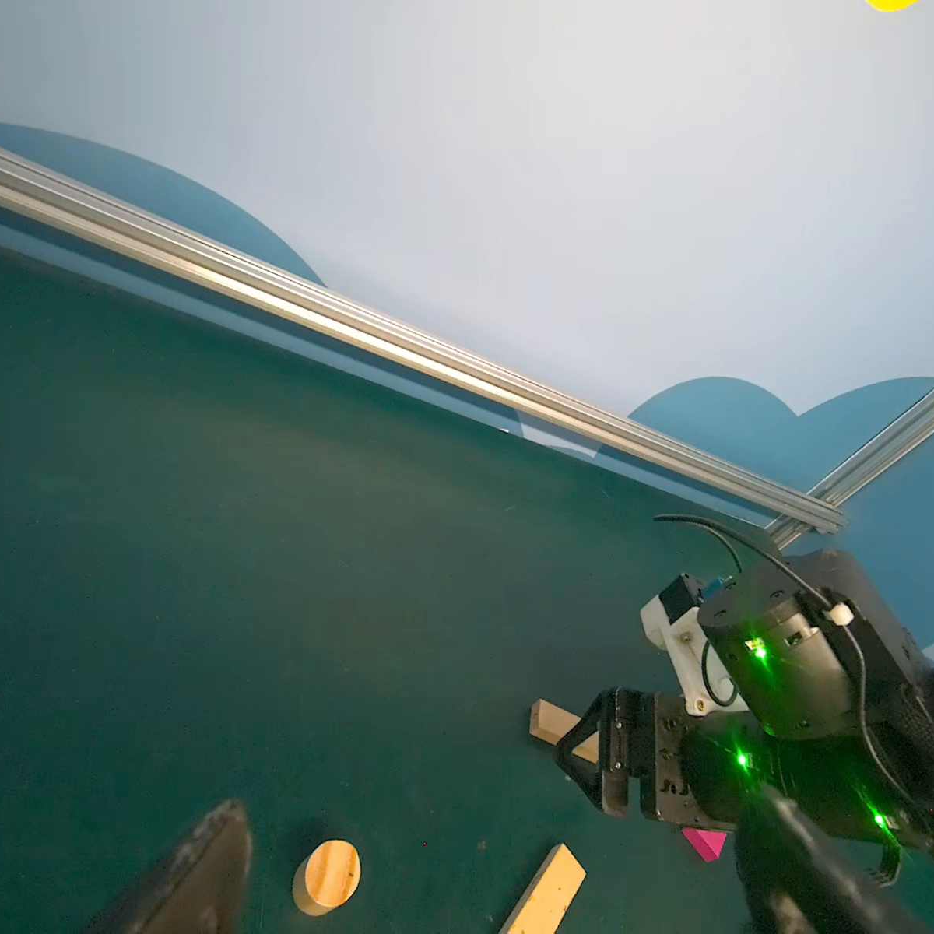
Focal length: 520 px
The tan cylinder is the target. How far do I shift sideways and vertically to align (millimetres)?
85 mm left and 197 mm down
Along the gripper's forward direction, how far do the fingertips have left to the tan cylinder (millimetres)?
108 mm
